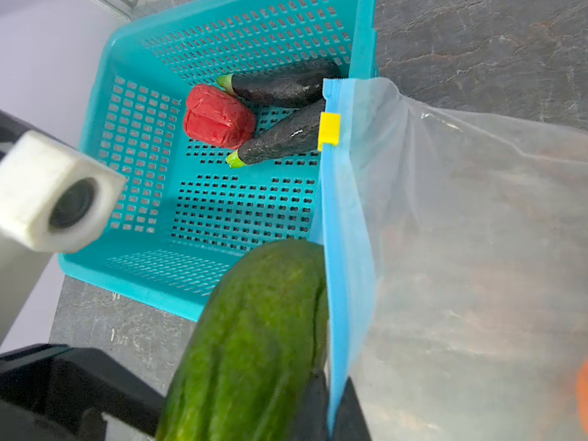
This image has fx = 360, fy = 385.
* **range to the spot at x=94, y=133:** 0.436 meters
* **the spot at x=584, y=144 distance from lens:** 0.232 meters
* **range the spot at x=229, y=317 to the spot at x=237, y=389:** 0.018 meters
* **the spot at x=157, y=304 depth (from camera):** 0.314 meters
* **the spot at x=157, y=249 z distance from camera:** 0.471 meters
